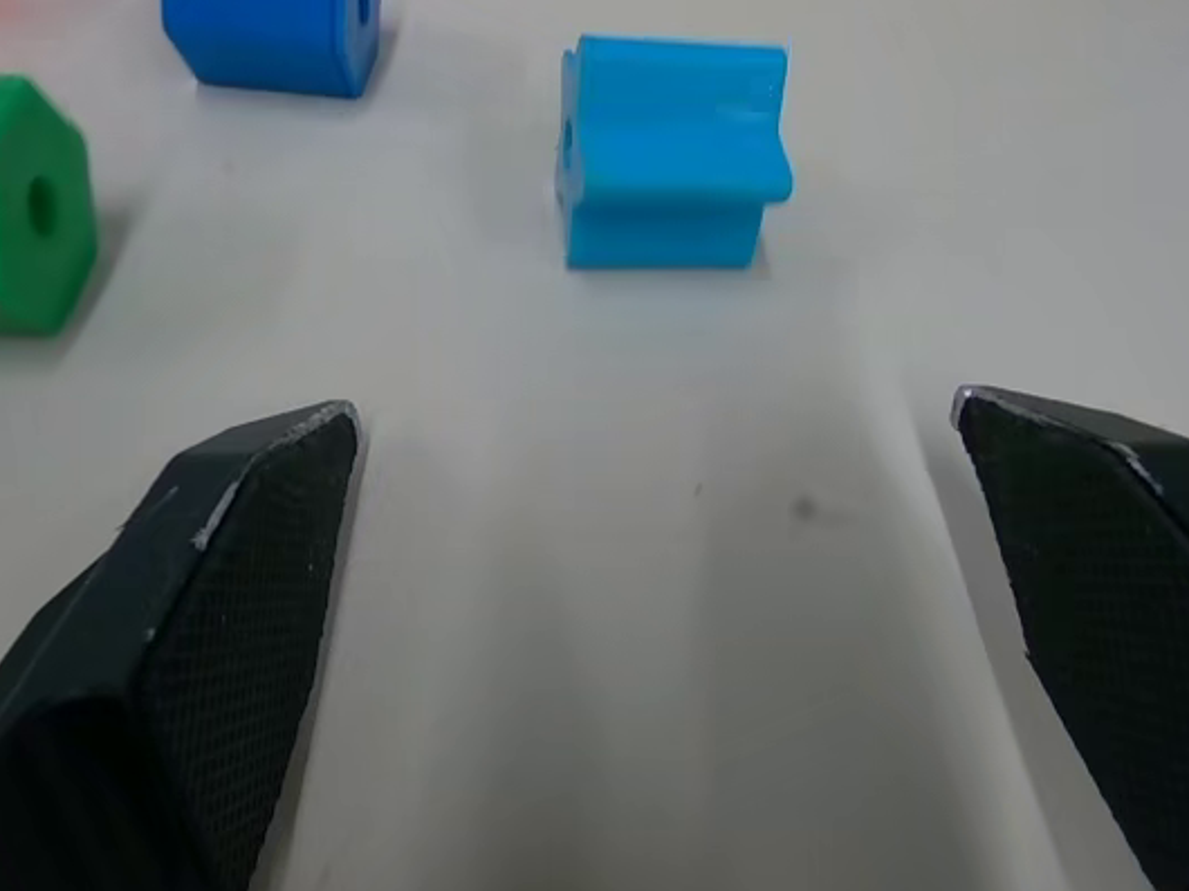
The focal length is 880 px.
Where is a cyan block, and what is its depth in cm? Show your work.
Location: (674, 153)
Opposite edges: (674, 41), (674, 265)
Size in pixels = 265 - 41 = 224 px
True size ~ 3.3 cm
Distance = focal length * true size / size in pixels = 880 * 3.3 / 224 = 13.0 cm
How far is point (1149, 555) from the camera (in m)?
0.068
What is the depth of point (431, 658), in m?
0.093
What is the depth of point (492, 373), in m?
0.121
